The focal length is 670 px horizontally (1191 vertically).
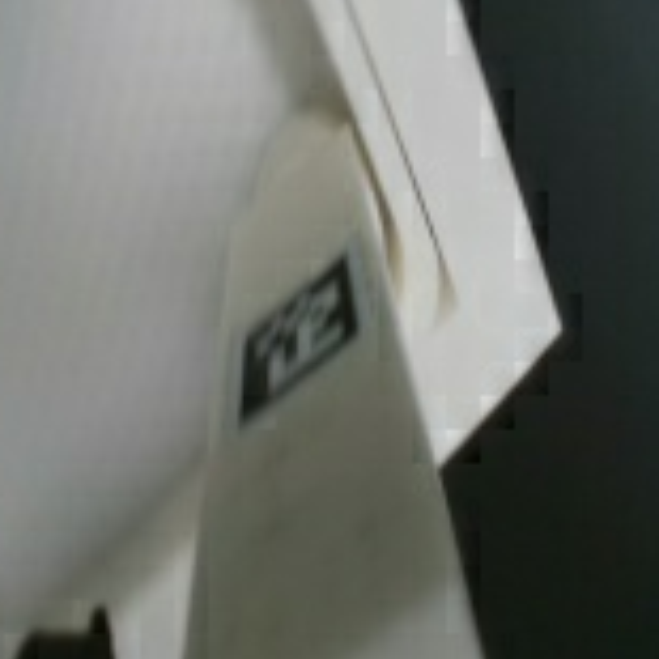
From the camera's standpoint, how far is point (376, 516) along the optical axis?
3.33 inches

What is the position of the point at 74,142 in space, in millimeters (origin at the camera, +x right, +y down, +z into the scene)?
(-67, -28, 179)

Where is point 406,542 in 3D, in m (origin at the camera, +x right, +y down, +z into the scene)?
(0.009, 0.014, 0.079)

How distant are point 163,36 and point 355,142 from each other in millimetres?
52

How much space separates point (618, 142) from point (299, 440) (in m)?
0.132

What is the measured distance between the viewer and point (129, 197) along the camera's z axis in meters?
0.183

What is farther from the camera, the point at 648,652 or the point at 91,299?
the point at 648,652

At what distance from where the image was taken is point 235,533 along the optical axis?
0.098m

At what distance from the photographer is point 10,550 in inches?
8.03

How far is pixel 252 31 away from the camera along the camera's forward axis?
6.87 inches

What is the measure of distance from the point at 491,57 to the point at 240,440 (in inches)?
4.20

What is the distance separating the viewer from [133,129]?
179 mm

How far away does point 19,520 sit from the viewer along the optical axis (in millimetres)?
202

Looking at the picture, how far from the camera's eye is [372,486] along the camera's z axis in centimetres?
8.8

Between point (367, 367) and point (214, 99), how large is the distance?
9.0cm

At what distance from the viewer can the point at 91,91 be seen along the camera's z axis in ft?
0.577

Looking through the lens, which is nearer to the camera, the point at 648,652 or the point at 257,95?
the point at 257,95

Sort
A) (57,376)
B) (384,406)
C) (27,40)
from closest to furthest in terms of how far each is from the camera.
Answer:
(384,406) < (27,40) < (57,376)

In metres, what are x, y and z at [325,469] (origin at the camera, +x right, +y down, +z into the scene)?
(-0.001, 0.011, 0.096)

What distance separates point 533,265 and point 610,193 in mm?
43

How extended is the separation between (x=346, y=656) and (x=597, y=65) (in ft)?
0.486

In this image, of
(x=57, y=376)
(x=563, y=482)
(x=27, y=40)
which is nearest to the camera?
(x=27, y=40)

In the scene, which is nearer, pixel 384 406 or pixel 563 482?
pixel 384 406
